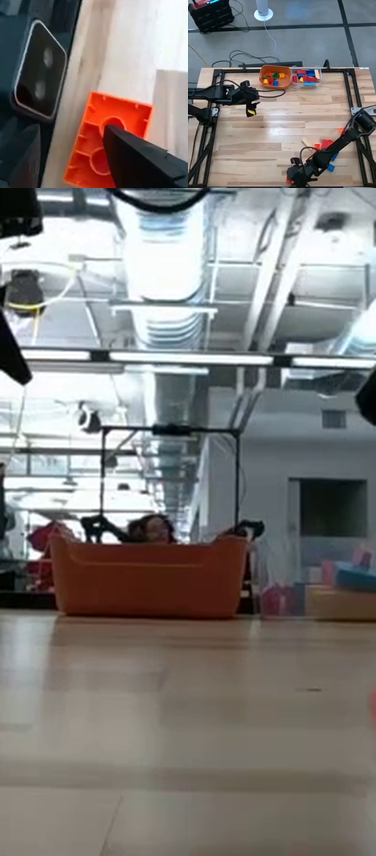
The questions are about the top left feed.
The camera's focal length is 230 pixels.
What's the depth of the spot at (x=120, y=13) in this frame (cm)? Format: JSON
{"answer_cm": 16}
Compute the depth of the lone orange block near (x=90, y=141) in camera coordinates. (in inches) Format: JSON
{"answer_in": 4}
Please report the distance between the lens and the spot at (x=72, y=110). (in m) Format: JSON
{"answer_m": 0.14}
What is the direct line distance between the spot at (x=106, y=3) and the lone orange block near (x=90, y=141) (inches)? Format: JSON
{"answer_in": 4}
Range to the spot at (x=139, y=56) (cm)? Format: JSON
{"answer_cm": 15}
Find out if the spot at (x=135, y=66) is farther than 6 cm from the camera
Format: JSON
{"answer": true}
